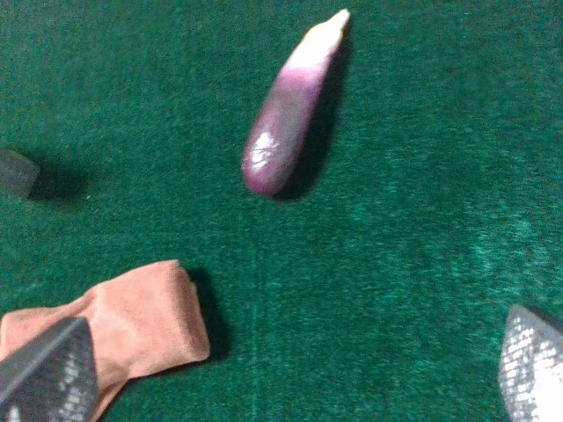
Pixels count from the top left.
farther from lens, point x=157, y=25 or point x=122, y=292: Point x=157, y=25
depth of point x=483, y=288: 40.7 cm
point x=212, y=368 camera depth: 42.7 cm
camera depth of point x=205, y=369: 42.8 cm
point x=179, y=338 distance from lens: 39.6 cm
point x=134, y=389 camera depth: 43.4 cm
